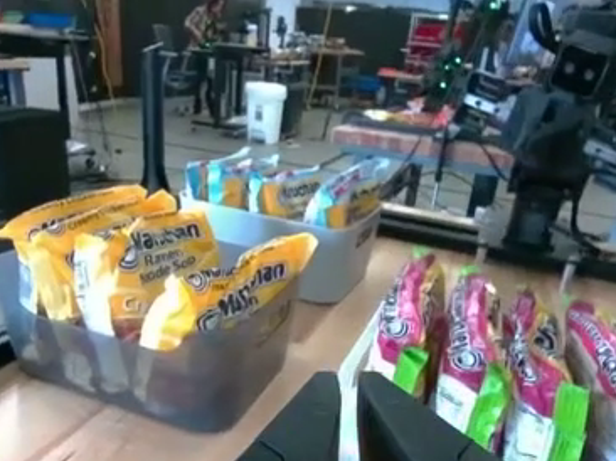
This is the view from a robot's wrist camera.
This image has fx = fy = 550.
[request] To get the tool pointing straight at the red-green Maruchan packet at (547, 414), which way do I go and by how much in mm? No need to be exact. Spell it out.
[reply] Ninety-eight millimetres right and seventy-four millimetres down
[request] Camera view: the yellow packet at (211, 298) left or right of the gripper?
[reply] Left
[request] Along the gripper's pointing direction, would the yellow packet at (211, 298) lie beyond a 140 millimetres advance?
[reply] Yes
